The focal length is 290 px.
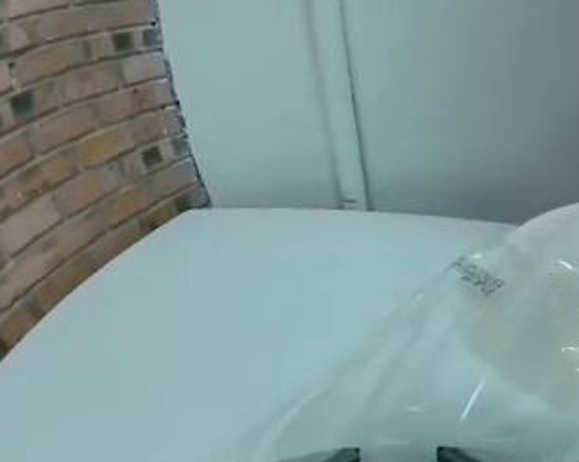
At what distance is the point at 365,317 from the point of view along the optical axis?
0.702ft

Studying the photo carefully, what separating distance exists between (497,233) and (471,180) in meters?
0.121

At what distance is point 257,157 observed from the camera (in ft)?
1.994

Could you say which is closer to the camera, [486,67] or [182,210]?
[486,67]

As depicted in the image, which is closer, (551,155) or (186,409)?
(186,409)

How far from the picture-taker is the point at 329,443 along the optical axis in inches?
5.10

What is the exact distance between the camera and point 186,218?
0.625 m

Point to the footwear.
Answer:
(576, 312)

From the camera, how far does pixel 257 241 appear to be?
411mm

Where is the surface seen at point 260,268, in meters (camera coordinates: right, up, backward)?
(-0.033, -0.041, -0.339)

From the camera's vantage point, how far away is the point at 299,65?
46.9cm

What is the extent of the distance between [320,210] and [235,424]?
0.344m

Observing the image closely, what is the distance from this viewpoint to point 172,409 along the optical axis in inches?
7.46

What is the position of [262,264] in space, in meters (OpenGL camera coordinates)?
(-0.031, -0.038, -0.347)

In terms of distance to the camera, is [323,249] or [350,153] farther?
[350,153]

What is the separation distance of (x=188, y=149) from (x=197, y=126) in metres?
0.064

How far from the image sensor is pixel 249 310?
0.889ft

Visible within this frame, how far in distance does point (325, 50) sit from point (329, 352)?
1.361 feet
